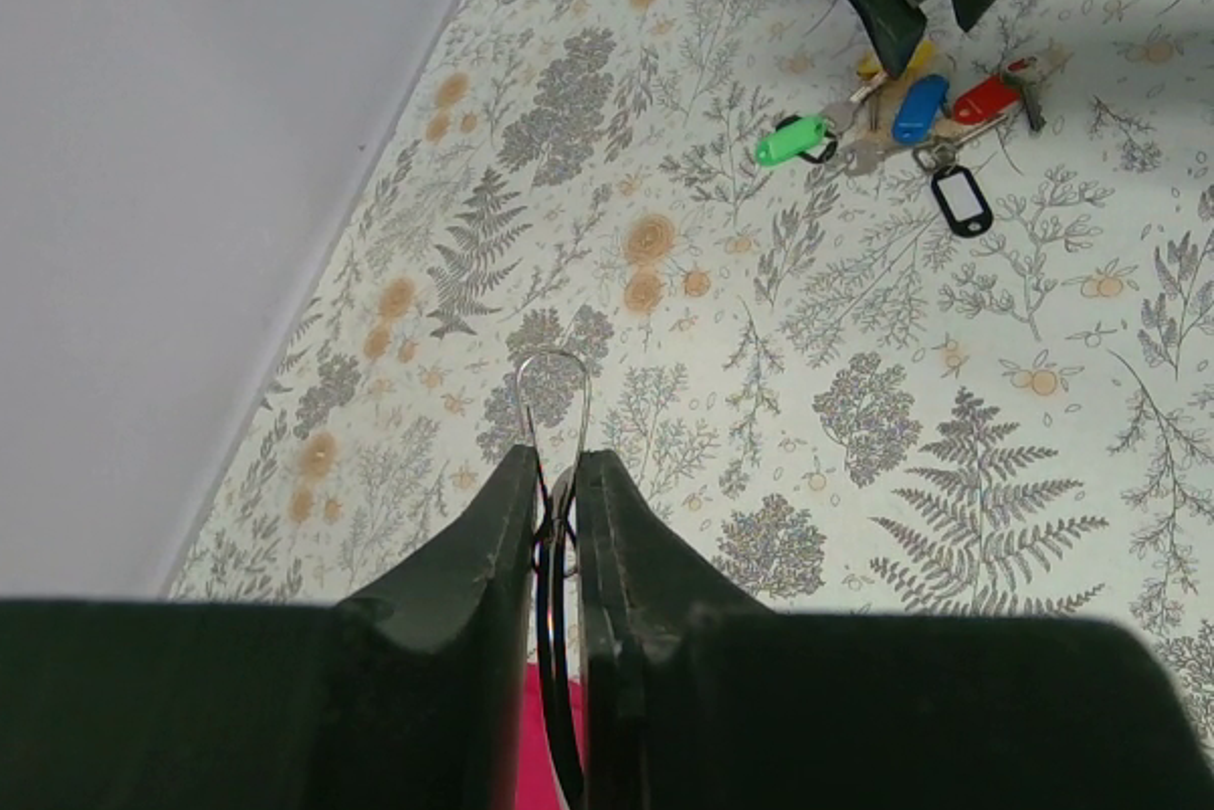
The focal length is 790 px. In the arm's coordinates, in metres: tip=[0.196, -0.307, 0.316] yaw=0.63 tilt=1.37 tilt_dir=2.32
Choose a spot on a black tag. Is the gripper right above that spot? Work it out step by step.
Black tag: pixel (960, 198)
Spot straight below the gripper: (865, 646)
Offset right in the image ≈ 0.093 m
Offset up in the image ≈ 0.231 m
Image right, in the arm's axes = (cos(yaw), sin(yaw)) = (cos(0.63), sin(0.63)) = (0.808, 0.589)
Image up, in the arm's axes = (-sin(yaw), cos(yaw)) = (-0.589, 0.808)
Move = offset right × image right + offset up × image up = 0.093 × (0.808, 0.589) + 0.231 × (-0.589, 0.808) = (-0.061, 0.241) m
Target = tip + move = (0.196, -0.307) + (-0.061, 0.241) = (0.135, -0.066) m
Length of the move = √((-0.061)² + 0.241²) = 0.249 m
Lined up (within 0.02 m)? 0.249 ≥ 0.02, so no
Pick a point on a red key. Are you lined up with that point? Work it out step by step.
Red key: pixel (986, 97)
Spot straight below the gripper: (865, 646)
Offset right in the image ≈ 0.120 m
Offset up in the image ≈ 0.294 m
Image right, in the arm's axes = (cos(yaw), sin(yaw)) = (cos(0.63), sin(0.63)) = (0.808, 0.589)
Image up, in the arm's axes = (-sin(yaw), cos(yaw)) = (-0.589, 0.808)
Move = offset right × image right + offset up × image up = 0.120 × (0.808, 0.589) + 0.294 × (-0.589, 0.808) = (-0.076, 0.308) m
Target = tip + move = (0.196, -0.307) + (-0.076, 0.308) = (0.120, 0.001) m
Length of the move = √((-0.076)² + 0.308²) = 0.317 m
Lined up (within 0.02 m)? 0.317 ≥ 0.02, so no
